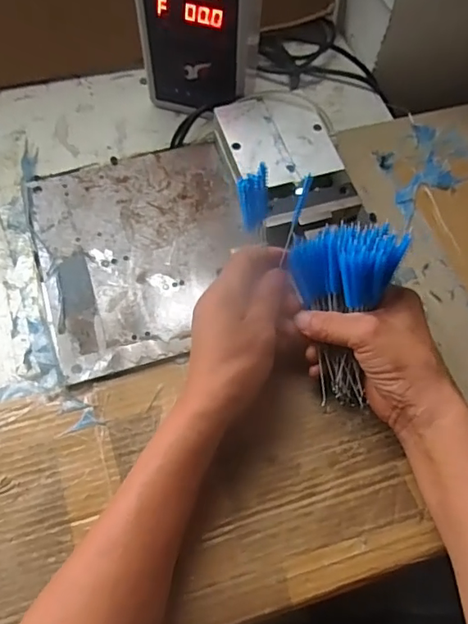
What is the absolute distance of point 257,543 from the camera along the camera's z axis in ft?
1.240

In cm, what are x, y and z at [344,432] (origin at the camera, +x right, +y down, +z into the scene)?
(9.2, 10.1, 42.2)

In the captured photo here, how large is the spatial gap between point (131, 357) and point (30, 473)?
124mm

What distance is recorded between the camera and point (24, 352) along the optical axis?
0.451m

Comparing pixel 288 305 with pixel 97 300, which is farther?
pixel 97 300

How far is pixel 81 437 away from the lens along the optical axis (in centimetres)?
41.3

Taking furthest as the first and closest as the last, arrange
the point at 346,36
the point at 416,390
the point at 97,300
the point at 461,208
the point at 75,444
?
the point at 346,36
the point at 461,208
the point at 97,300
the point at 75,444
the point at 416,390

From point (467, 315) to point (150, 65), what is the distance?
0.406m

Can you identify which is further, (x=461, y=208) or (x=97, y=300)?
(x=461, y=208)

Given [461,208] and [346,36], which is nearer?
[461,208]

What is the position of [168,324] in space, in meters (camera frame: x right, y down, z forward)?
(-0.058, 0.012, 0.456)

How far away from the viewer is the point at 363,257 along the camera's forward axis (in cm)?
37.0

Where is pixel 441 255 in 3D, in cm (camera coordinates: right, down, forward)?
(20.1, -5.4, 50.9)

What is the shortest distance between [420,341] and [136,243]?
27.4 centimetres

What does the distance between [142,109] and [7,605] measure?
507 mm

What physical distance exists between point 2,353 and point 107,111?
0.305 metres

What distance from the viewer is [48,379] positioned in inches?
17.18

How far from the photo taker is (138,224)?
20.03 inches

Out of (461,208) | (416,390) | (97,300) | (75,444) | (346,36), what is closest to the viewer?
(416,390)

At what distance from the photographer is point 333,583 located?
368 mm

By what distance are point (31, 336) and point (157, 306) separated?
0.117m

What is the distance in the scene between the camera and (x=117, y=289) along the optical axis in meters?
0.473

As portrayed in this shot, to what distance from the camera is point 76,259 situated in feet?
1.597
